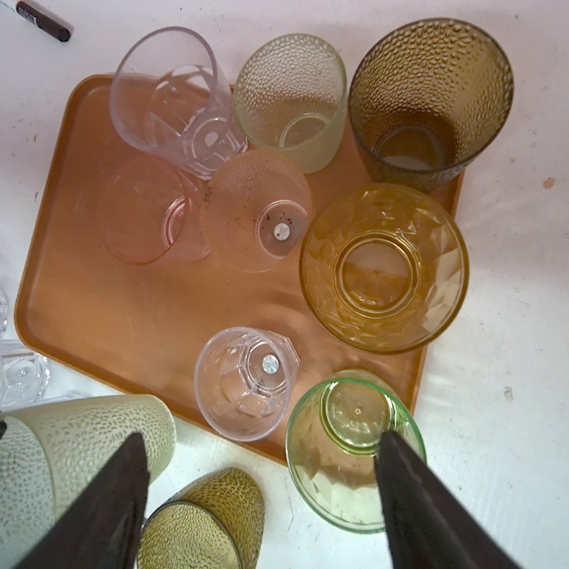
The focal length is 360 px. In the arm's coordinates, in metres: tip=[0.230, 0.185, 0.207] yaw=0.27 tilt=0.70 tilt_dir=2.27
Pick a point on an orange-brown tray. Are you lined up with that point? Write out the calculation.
Orange-brown tray: at (124, 316)
Where the gripper would land if lowered vertically: (334, 358)
Gap right in the image ~ -0.191 m
Gap up in the image ~ 0.028 m
Image right, in the arm's axes = (cos(yaw), sin(yaw)) = (cos(0.27), sin(0.27)) = (0.964, 0.267)
Image up, in the arm's axes = (-sin(yaw), cos(yaw)) = (-0.267, 0.964)
Move = gap right * image right + gap up * image up = -0.191 * (0.964, 0.267) + 0.028 * (-0.267, 0.964) = (-0.192, -0.024) m
Target = tip + move = (0.230, 0.185) + (-0.192, -0.024) = (0.038, 0.161) m
Length of the move = sqrt((-0.192)**2 + (-0.024)**2) = 0.193 m
Lined up (within 0.02 m)? 0.193 >= 0.02, so no
